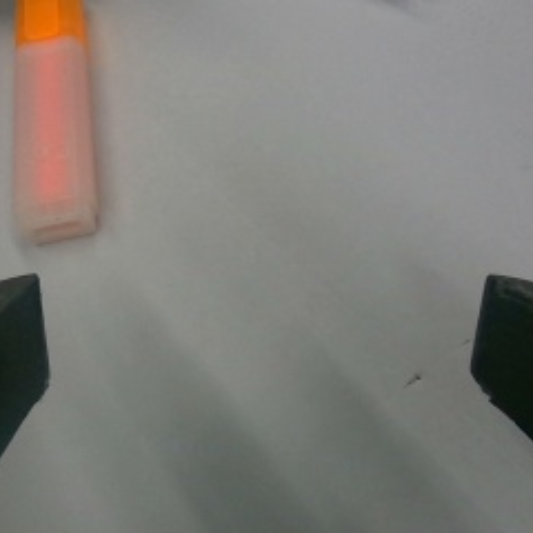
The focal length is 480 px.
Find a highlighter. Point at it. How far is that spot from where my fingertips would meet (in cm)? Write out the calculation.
Where the fingertips would meet: pixel (255, 293), depth ~ 11.2 cm
Highlighter: pixel (54, 132), depth ~ 16.4 cm
Ahead = object depth - fingertip depth = 16.4 - 11.2 = 5.2 cm
Right of the fingertips ~ -6.4 cm
Down from the fingertips ~ -5.2 cm
Total distance = sqrt(ahead**2 + right**2 + down**2) = sqrt(5.2**2 + (-6.4)**2 + (-5.2)**2) = 9.7 cm
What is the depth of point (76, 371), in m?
0.140
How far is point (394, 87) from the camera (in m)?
0.175
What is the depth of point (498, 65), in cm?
17.5
